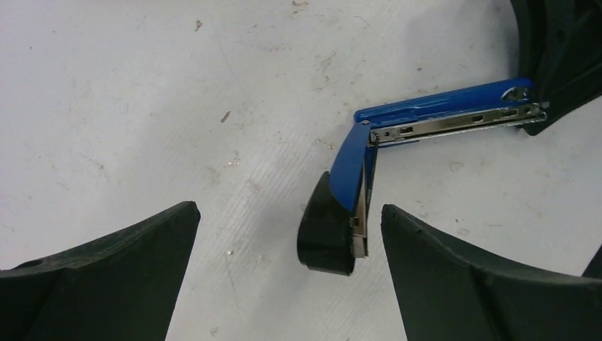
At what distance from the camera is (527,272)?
0.072 metres

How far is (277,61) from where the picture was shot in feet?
0.940

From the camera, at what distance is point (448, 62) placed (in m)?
0.284

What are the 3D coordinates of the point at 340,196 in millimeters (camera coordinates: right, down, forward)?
(23, 12, 171)

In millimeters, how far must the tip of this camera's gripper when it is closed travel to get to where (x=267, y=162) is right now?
137

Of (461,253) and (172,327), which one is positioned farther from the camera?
(172,327)

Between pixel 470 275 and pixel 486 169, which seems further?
pixel 486 169

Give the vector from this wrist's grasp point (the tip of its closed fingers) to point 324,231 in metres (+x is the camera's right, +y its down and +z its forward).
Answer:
(0.019, 0.014, 0.015)

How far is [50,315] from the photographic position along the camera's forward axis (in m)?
0.062

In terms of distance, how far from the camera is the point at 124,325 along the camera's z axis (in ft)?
0.290

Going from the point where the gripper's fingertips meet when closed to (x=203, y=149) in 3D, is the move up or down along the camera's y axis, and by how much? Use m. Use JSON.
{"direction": "up", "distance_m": 0.040}

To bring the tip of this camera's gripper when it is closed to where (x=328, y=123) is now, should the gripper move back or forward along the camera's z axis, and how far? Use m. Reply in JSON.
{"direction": "forward", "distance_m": 0.133}

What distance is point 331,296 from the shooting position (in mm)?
275

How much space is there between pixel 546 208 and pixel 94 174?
0.416 m

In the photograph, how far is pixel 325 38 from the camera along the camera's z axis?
287mm

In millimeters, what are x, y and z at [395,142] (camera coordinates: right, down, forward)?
(79, -26, 252)

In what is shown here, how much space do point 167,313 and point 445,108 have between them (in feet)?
0.801

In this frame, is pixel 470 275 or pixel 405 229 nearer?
pixel 470 275

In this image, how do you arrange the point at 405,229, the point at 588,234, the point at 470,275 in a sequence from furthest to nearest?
the point at 588,234, the point at 405,229, the point at 470,275

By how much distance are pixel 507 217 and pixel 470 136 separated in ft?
0.263

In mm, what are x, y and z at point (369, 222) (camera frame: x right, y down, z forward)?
(64, 43, 278)

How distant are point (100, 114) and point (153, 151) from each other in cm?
6.3

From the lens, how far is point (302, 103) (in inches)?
11.19

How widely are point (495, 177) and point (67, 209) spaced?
0.395m

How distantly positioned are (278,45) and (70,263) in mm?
260

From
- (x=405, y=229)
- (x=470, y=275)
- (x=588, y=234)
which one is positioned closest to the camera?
(x=470, y=275)

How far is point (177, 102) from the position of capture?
0.286 meters
